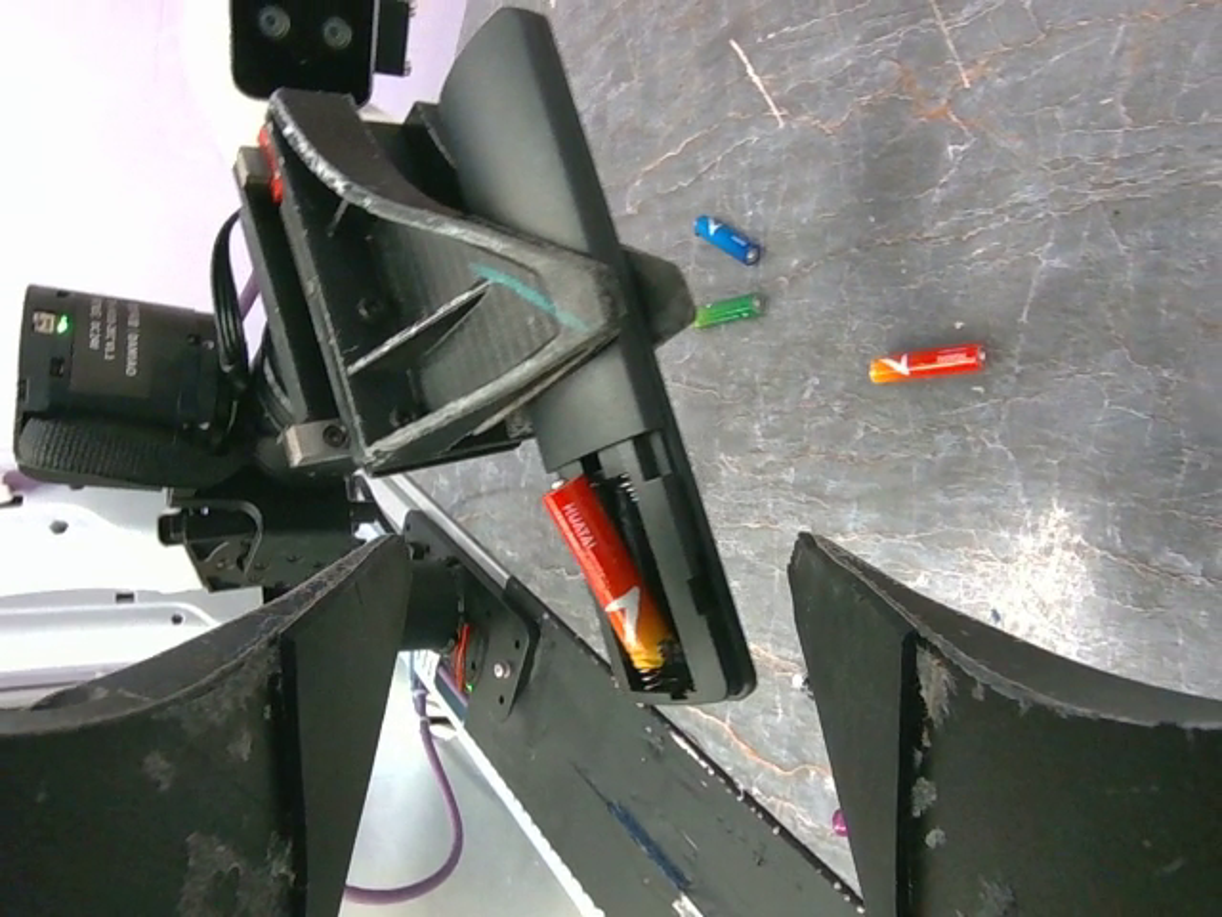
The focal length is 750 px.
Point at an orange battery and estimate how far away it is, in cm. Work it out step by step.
Pixel: (948, 362)
Edges: (869, 372), (984, 356)
Size in pixels = sqrt((984 - 869)^2 + (372 - 356)^2) = 116 px
True size ≈ 4.3 cm
Distance from the camera = focal length * true size / size in pixels = 750 * 4.3 / 116 = 27.8 cm
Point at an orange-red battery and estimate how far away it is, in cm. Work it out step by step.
Pixel: (638, 621)
Edges: (562, 484), (662, 666)
Size in pixels = sqrt((662 - 562)^2 + (666 - 484)^2) = 208 px
True size ≈ 4.3 cm
Distance from the camera = focal length * true size / size in pixels = 750 * 4.3 / 208 = 15.5 cm
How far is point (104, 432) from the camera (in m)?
0.23
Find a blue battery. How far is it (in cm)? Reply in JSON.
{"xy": [711, 230], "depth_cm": 36.6}
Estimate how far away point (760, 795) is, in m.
0.33
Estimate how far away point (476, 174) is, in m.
0.17
